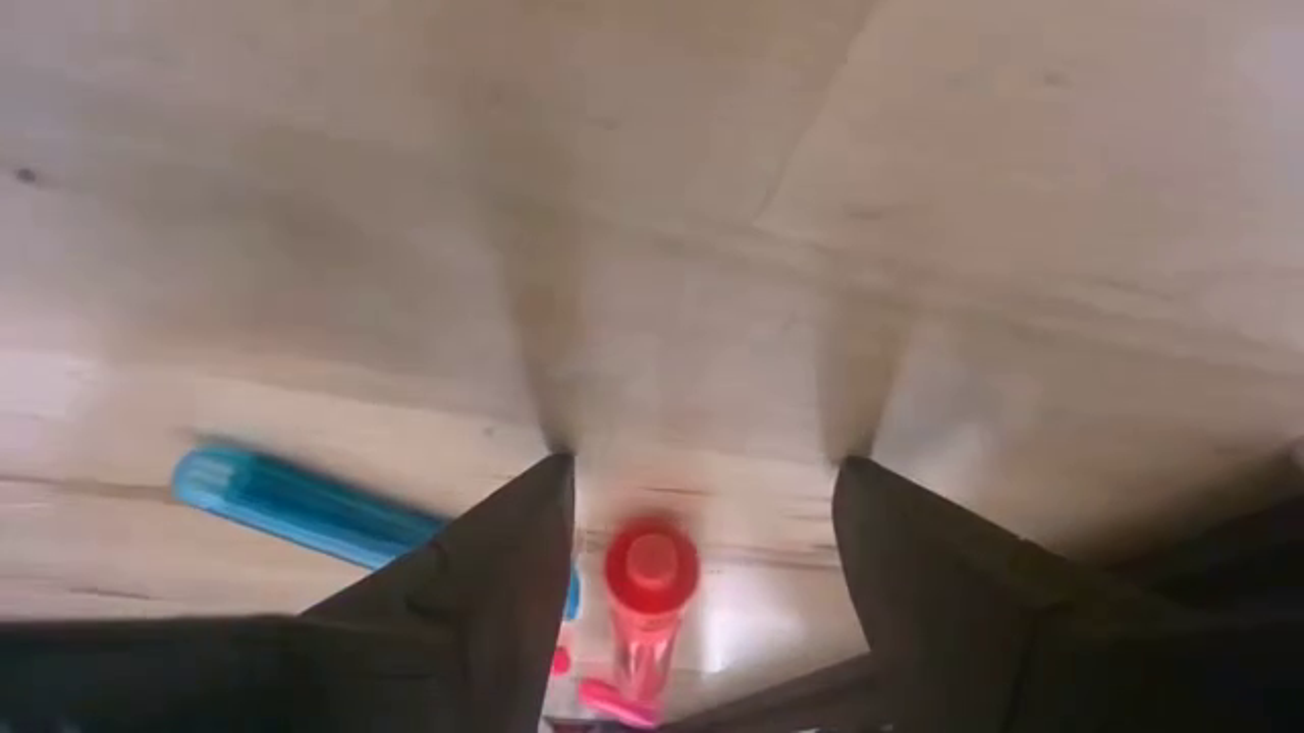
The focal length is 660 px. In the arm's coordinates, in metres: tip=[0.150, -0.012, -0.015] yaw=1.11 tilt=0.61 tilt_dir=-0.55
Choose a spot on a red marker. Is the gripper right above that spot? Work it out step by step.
Red marker: at (648, 609)
Spot straight below the gripper: (710, 483)
Error right in the picture ≈ -0.009 m
Error up in the picture ≈ -0.026 m
Picture right, in the arm's axes = (cos(yaw), sin(yaw)) = (cos(1.11), sin(1.11)) = (0.445, 0.896)
Picture up, in the arm's axes = (-sin(yaw), cos(yaw)) = (-0.896, 0.445)
Move = error right × picture right + error up × picture up = -0.009 × (0.445, 0.896) + (-0.026) × (-0.896, 0.445) = (0.019, -0.020) m
Target = tip + move = (0.150, -0.012) + (0.019, -0.020) = (0.169, -0.032) m
Distance to move = √(0.019² + (-0.020)²) = 0.028 m
Lined up (within 0.02 m)? 0.028 ≥ 0.02, so no
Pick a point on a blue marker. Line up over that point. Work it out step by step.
Blue marker: at (306, 505)
Spot straight below the gripper: (710, 483)
Error right in the picture ≈ -0.069 m
Error up in the picture ≈ -0.007 m
Picture right, in the arm's axes = (cos(yaw), sin(yaw)) = (cos(1.11), sin(1.11)) = (0.445, 0.896)
Picture up, in the arm's axes = (-sin(yaw), cos(yaw)) = (-0.896, 0.445)
Move = error right × picture right + error up × picture up = -0.069 × (0.445, 0.896) + (-0.007) × (-0.896, 0.445) = (-0.024, -0.065) m
Target = tip + move = (0.150, -0.012) + (-0.024, -0.065) = (0.126, -0.077) m
Distance to move = √((-0.024)² + (-0.065)²) = 0.069 m
Already lined up (within 0.02 m)? 0.069 ≥ 0.02, so no
